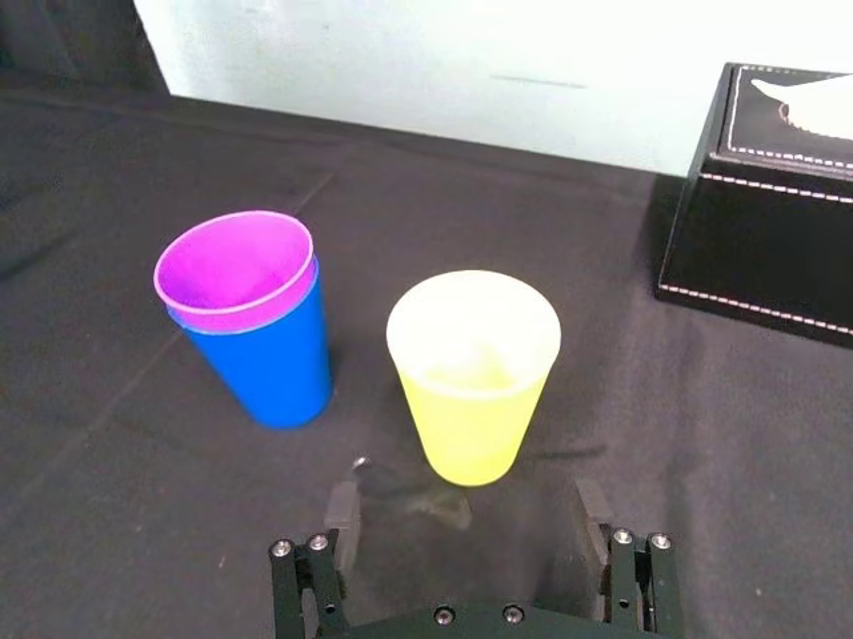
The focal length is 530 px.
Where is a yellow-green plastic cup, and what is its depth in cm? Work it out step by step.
Pixel: (472, 336)
Edges: (425, 454), (498, 272)
Size in the image = √((498 - 425)² + (454 - 272)²) = 196 px
Real size ≈ 8.7 cm
Distance = focal length × real size / size in the image = 530 × 8.7 / 196 = 23.5 cm
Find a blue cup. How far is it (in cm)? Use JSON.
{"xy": [273, 365], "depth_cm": 22.3}
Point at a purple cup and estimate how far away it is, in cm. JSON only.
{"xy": [241, 266], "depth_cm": 24.6}
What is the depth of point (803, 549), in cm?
21.4
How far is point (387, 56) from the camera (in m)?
0.722
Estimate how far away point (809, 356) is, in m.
0.283
